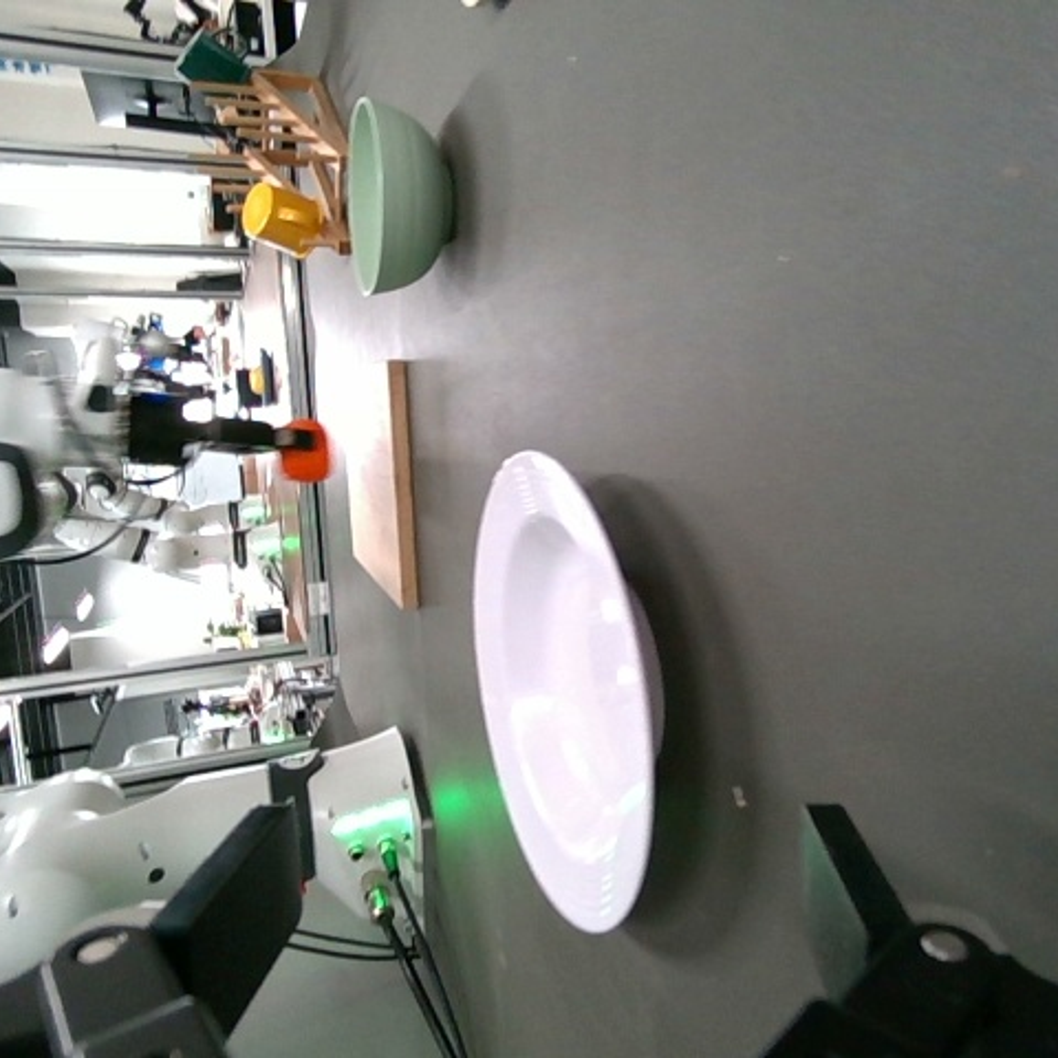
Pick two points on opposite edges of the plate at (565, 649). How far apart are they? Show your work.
Actual size ≈ 20.5 cm
Edge pixels: (537, 452), (605, 930)
Apparent size = √((605 - 537)² + (930 - 452)²) = 483 px
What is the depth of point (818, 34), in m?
0.241
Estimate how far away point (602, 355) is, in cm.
39.2
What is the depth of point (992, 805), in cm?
20.6
